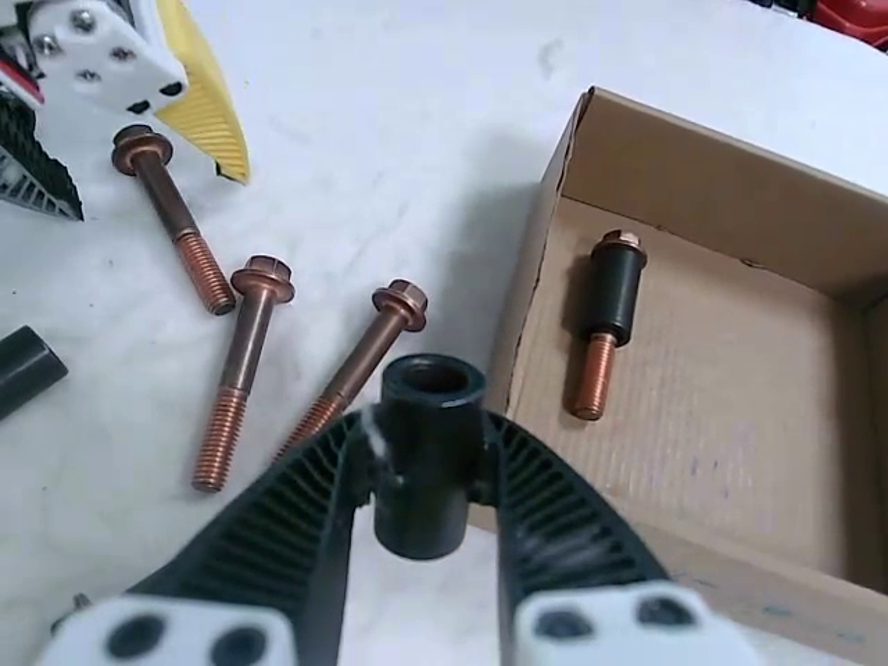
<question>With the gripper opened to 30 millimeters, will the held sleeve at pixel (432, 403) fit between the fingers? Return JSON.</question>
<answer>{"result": true}</answer>
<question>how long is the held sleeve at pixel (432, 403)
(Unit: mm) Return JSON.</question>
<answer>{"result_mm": 42}</answer>
